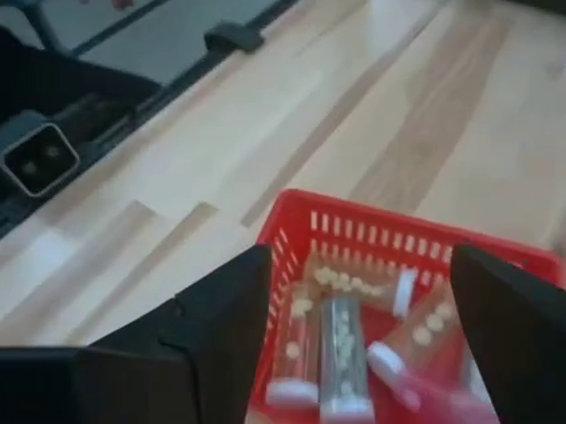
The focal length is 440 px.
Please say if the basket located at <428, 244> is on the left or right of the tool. right
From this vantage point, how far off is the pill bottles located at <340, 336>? 9.4 inches
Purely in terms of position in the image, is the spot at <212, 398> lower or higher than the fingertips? lower
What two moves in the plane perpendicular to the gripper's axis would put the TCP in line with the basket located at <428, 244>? right: 1.9 inches; down: 2.3 inches
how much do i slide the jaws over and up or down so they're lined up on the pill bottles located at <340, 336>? left: 0.0 inches; down: 4.1 inches
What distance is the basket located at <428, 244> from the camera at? 9.5 inches
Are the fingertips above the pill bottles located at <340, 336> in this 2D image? yes
